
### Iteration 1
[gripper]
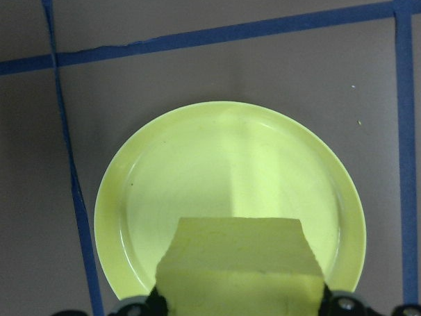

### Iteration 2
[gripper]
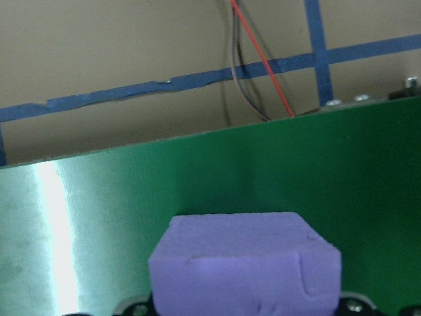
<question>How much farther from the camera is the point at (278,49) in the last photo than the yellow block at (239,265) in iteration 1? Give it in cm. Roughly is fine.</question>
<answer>10 cm.</answer>
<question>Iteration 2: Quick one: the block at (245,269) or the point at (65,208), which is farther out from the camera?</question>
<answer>The point at (65,208).</answer>
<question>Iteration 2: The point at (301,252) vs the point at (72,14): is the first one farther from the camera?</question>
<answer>Nope.</answer>
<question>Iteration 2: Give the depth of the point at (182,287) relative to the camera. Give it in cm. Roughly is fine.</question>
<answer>Around 11 cm.</answer>
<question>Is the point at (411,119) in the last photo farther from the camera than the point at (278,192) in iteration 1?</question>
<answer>Nope.</answer>
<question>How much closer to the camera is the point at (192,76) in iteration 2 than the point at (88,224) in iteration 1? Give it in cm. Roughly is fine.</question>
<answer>4 cm.</answer>
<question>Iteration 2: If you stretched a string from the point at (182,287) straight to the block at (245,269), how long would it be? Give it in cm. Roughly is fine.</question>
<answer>Around 2 cm.</answer>
